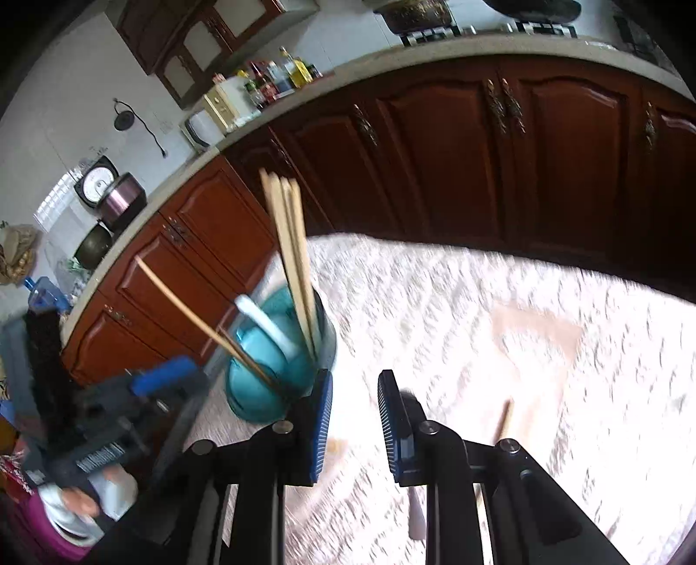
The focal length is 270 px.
Prompt: Is the holder near (x=279, y=365) more in the foreground than the surface at (x=466, y=111)? Reply YES or NO.
Response: YES.

Prompt: Depth check: is the surface at (x=168, y=247) in front of the surface at (x=400, y=479) from the camera's point of view? Reply YES or NO.
Response: NO.

Prompt: Estimate depth: the surface at (x=319, y=132).
Response: Approx. 30.8 inches.

Prompt: What's the 3D distance the holder near (x=279, y=365) to the surface at (x=319, y=132)?
Response: Approx. 33.6 inches.

